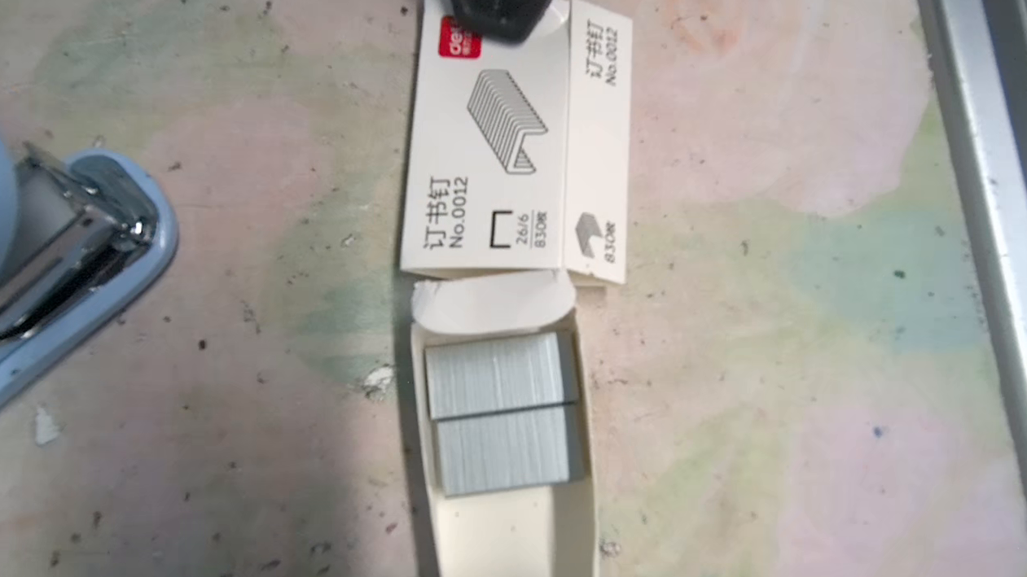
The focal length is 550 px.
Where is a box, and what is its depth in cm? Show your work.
Position in the image: (519, 150)
Edge pixels: (513, 270), (523, 41)
Apparent size = √((523 - 513)² + (270 - 41)²) = 229 px
Real size ≈ 4.4 cm
Distance = focal length × real size / apparent size = 550 × 4.4 / 229 = 10.6 cm
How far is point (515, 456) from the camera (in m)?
0.093
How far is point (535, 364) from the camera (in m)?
0.095
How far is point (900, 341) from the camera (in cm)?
10.7
